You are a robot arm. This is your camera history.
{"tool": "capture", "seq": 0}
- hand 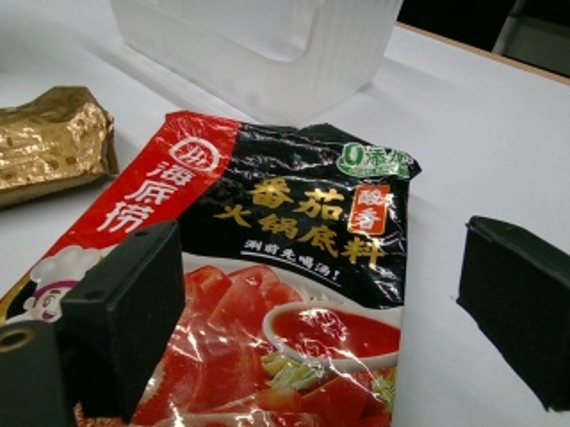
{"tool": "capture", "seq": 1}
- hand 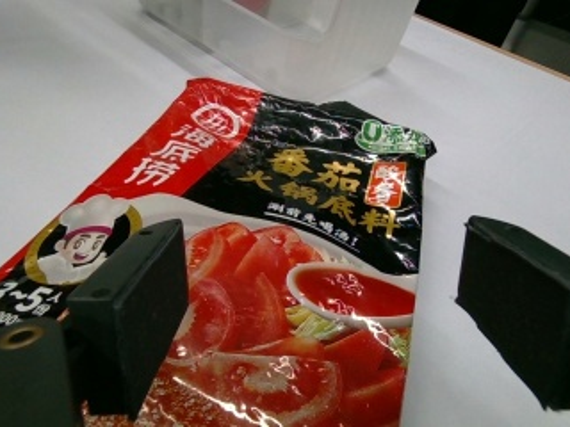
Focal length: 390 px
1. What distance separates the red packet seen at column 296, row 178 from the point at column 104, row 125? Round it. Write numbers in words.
five inches
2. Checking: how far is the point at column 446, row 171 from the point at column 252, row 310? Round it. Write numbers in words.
seven inches
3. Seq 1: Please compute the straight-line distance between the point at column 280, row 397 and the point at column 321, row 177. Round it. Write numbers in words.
five inches
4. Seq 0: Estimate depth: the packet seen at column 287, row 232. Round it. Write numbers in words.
seven inches
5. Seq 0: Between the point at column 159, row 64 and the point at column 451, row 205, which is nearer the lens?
the point at column 451, row 205
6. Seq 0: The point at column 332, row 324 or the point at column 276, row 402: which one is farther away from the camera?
the point at column 332, row 324
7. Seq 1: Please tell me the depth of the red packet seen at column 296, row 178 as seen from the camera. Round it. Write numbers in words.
seven inches
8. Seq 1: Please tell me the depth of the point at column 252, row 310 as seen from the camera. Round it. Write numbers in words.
five inches
